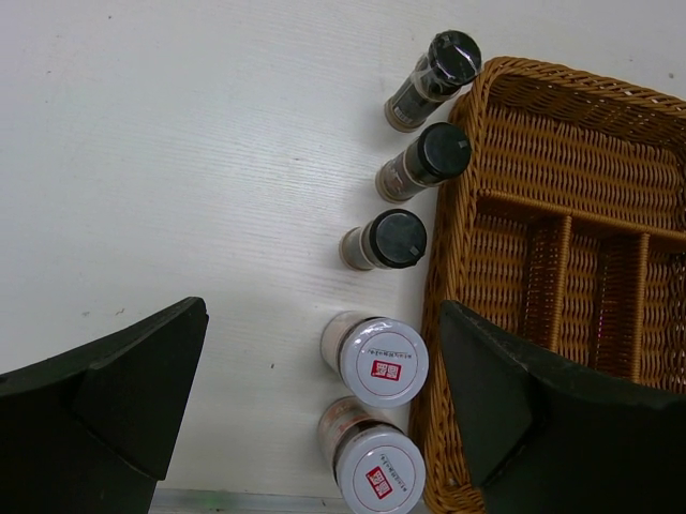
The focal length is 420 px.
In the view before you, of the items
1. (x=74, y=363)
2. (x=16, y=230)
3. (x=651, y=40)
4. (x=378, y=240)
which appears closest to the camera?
(x=74, y=363)

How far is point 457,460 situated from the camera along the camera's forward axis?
0.385 meters

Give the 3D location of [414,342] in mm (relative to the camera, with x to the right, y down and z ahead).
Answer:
(55, 56, 292)

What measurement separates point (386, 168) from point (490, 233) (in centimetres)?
12.5

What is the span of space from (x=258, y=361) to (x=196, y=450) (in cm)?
8.8

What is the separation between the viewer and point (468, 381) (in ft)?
0.377

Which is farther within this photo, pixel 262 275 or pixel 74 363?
pixel 262 275

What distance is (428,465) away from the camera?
0.324 meters

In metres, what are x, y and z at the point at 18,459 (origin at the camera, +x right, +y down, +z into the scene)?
(-0.049, 0.031, 0.065)

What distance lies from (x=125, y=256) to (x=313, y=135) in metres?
0.193

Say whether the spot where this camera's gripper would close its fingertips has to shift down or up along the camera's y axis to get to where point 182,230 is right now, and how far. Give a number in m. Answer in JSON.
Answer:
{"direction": "up", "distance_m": 0.042}

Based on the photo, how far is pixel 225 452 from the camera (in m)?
0.354

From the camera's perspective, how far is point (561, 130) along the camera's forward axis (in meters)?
0.427

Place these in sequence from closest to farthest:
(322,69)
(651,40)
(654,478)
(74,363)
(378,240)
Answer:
1. (654,478)
2. (74,363)
3. (378,240)
4. (322,69)
5. (651,40)

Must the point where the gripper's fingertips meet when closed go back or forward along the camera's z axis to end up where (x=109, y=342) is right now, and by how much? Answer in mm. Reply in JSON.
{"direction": "back", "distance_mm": 49}

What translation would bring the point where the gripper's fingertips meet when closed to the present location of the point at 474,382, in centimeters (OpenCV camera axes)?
(4.2, 1.5, -3.9)

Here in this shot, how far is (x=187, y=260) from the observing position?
0.356 m

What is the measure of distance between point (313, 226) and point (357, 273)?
0.058 metres

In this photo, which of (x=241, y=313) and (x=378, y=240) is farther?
(x=241, y=313)

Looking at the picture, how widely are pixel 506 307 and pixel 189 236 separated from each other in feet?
0.990

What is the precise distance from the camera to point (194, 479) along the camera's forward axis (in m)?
0.348

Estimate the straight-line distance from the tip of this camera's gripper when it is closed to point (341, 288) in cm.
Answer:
23.2

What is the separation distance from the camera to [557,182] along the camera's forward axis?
424 millimetres

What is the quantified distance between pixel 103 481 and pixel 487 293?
0.371m

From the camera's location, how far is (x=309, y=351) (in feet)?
1.219

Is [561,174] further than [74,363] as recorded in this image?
Yes

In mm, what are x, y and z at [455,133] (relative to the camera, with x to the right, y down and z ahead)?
(84, -90, 294)
